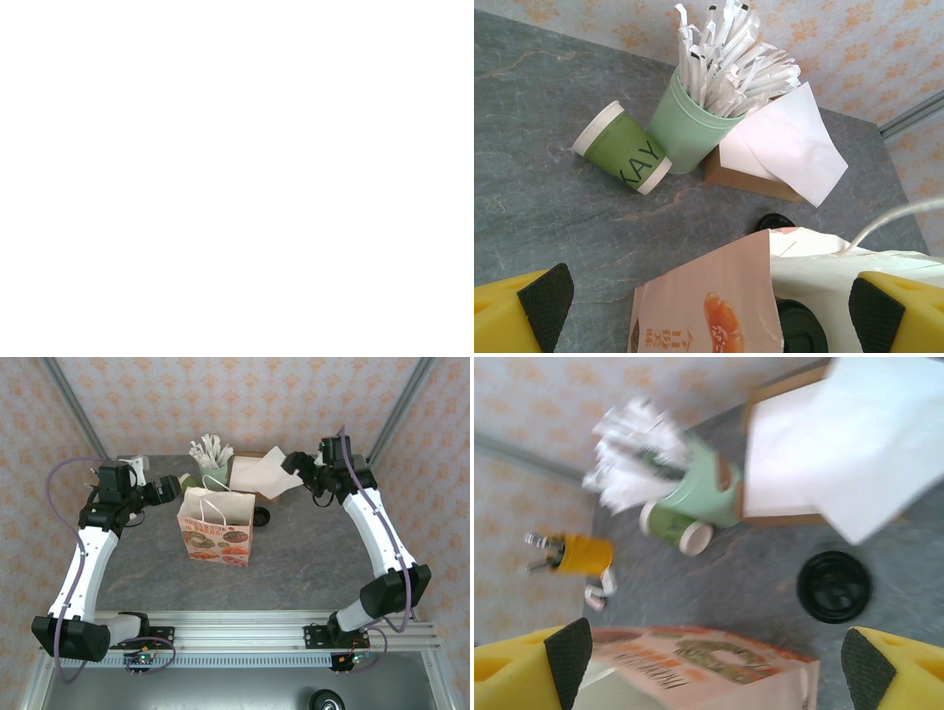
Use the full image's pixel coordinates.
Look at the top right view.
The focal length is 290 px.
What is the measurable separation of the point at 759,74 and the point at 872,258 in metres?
0.24

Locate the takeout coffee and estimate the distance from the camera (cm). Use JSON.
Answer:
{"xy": [801, 332], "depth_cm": 30.5}

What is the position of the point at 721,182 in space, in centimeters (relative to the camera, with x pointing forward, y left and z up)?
(48.6, -2.8, -0.9)

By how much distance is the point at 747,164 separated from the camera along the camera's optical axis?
486 millimetres

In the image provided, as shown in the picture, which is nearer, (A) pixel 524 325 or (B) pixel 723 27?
(A) pixel 524 325

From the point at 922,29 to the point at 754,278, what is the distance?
654mm

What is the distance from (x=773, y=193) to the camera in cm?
52.1

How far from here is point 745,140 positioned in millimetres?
506

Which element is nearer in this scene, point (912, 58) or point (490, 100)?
point (490, 100)

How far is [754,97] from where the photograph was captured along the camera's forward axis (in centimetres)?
32.0

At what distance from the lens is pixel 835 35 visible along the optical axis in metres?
0.55

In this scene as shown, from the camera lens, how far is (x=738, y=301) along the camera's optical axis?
16.5 centimetres

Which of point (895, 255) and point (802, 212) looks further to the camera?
point (802, 212)

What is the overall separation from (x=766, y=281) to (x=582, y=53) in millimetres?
481

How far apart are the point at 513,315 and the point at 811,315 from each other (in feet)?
1.05

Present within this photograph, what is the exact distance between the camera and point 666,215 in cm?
42.6

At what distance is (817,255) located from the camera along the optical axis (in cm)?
18.3

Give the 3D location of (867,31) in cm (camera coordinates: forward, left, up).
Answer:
(54.4, -30.8, 27.6)
